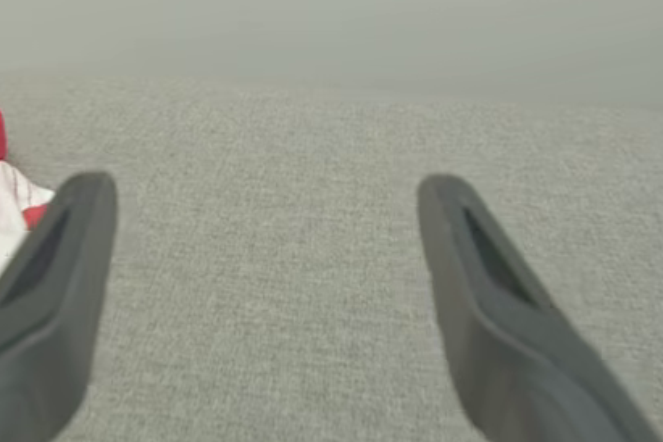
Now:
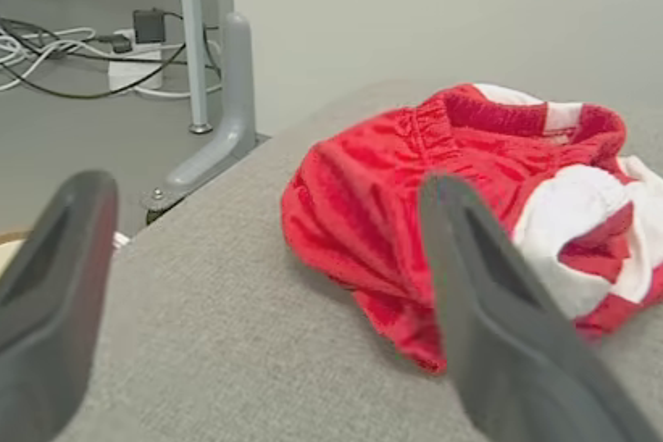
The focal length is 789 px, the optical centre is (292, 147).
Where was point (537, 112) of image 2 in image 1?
out of view
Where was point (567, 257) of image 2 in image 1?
out of view
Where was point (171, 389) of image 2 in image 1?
out of view
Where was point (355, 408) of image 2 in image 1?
out of view
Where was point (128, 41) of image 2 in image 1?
out of view
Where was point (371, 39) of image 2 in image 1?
out of view
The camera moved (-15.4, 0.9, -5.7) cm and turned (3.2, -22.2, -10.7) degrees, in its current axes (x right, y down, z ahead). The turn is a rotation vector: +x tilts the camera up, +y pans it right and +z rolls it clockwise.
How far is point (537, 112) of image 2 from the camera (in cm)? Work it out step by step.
Match in image 1: out of view, so can't triangulate
Depth ≈ 40.2 cm
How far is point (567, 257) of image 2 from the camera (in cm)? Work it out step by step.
Match in image 1: out of view, so can't triangulate
Depth ≈ 24.8 cm
